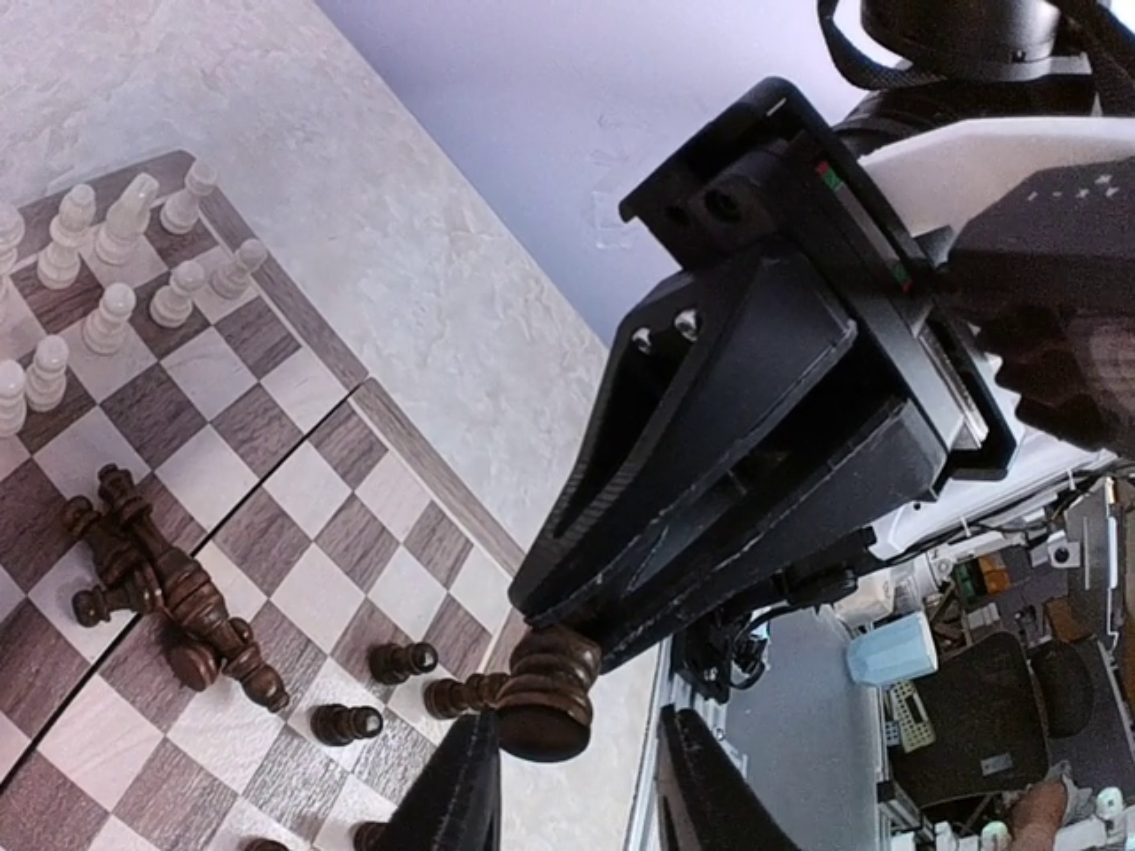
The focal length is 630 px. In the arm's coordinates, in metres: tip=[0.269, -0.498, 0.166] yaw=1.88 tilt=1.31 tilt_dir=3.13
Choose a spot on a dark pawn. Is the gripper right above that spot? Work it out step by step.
Dark pawn: at (337, 726)
Spot straight below the gripper: (577, 736)
Error right in the image ≈ 0.020 m, after correcting for the viewing angle (in raw pixels, the point is left of the landing spot)
Error up in the image ≈ 0.021 m
Image right, in the arm's axes = (cos(yaw), sin(yaw)) = (cos(1.88), sin(1.88)) = (-0.304, 0.953)
Image up, in the arm's axes = (-sin(yaw), cos(yaw)) = (-0.953, -0.304)
Move = error right × image right + error up × image up = 0.020 × (-0.304, 0.953) + 0.021 × (-0.953, -0.304) = (-0.026, 0.013) m
New position = tip + move = (0.269, -0.498) + (-0.026, 0.013) = (0.243, -0.485) m
Length of the move = √((-0.026)² + 0.013²) = 0.029 m
Lined up (within 0.02 m)? 0.029 ≥ 0.02, so no
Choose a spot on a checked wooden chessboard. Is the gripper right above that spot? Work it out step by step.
Checked wooden chessboard: at (337, 539)
Spot straight below the gripper: (577, 736)
Error right in the image ≈ 0.012 m, after correcting for the viewing angle (in raw pixels, the point is left of the landing spot)
Error up in the image ≈ 0.093 m
Image right, in the arm's axes = (cos(yaw), sin(yaw)) = (cos(1.88), sin(1.88)) = (-0.304, 0.953)
Image up, in the arm's axes = (-sin(yaw), cos(yaw)) = (-0.953, -0.304)
Move = error right × image right + error up × image up = 0.012 × (-0.304, 0.953) + 0.093 × (-0.953, -0.304) = (-0.092, -0.017) m
New position = tip + move = (0.269, -0.498) + (-0.092, -0.017) = (0.177, -0.515) m
Length of the move = √((-0.092)² + (-0.017)²) = 0.094 m
Lined up (within 0.02 m)? 0.094 ≥ 0.02, so no
